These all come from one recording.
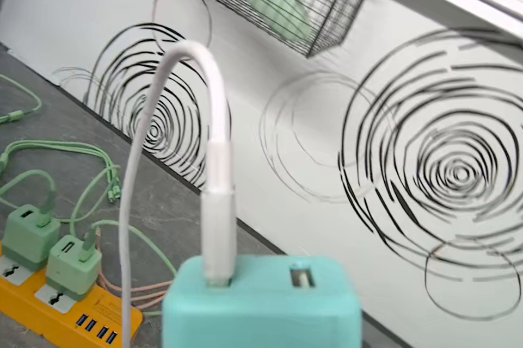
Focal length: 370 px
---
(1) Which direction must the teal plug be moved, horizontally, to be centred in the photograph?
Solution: right
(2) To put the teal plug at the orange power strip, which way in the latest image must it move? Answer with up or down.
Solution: down
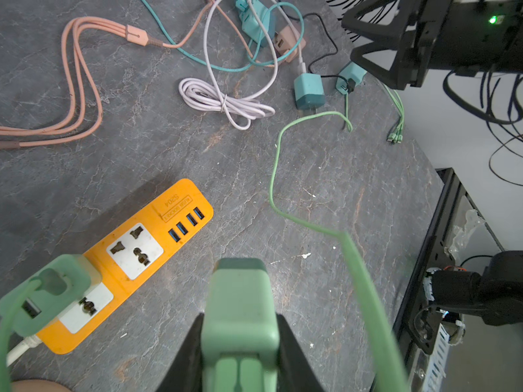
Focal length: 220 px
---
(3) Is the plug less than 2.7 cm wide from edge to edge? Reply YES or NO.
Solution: NO
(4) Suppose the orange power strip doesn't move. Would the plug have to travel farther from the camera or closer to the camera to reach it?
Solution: closer
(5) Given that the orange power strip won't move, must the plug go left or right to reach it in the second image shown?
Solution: left
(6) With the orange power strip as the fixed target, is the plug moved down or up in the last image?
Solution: down
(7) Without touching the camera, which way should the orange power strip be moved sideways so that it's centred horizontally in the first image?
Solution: right
